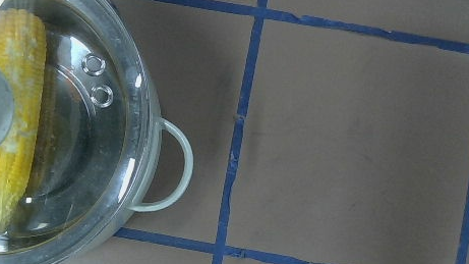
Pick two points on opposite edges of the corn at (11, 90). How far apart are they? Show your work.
Actual size ≈ 18.2 cm
Edge pixels: (6, 230), (15, 9)
Size in the image = √((15 − 6)² + (230 − 9)²) = 221 px
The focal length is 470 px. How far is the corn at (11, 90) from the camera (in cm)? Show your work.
Distance = focal length × actual size ÷ size in the image = 470 × 18.2 ÷ 221 = 38.7 cm
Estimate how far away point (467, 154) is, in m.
0.465
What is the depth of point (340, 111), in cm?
46.7
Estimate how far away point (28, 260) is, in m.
0.340
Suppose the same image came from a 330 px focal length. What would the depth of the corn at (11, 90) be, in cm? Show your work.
Distance = focal length × actual size ÷ size in the image = 330 × 18.2 ÷ 221 = 27.2 cm
